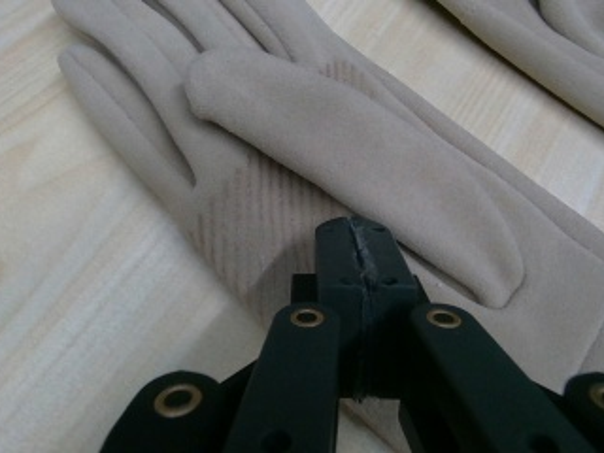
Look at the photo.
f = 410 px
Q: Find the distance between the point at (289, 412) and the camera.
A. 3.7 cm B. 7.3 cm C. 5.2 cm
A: C
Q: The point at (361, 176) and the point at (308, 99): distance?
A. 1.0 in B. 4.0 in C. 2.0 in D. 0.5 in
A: A
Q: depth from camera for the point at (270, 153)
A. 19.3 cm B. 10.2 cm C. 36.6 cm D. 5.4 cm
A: B
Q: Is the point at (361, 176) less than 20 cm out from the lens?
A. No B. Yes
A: B
